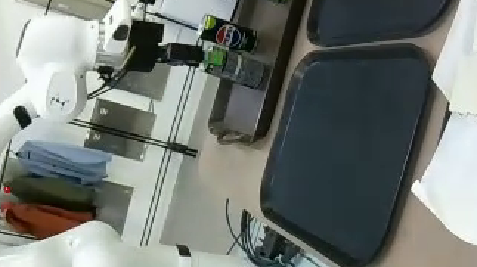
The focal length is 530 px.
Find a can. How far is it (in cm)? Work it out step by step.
Pixel: (217, 31)
Opposite edges: (201, 26), (256, 43)
Apparent span = sqrt((256 - 201)^2 + (43 - 26)^2) = 58 px
True span: about 11.6 cm
Depth = focal length * true span / apparent span = 530 * 11.6 / 58 = 106.0 cm
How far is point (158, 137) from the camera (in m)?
4.455
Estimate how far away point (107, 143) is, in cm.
433.9
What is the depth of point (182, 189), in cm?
441.7
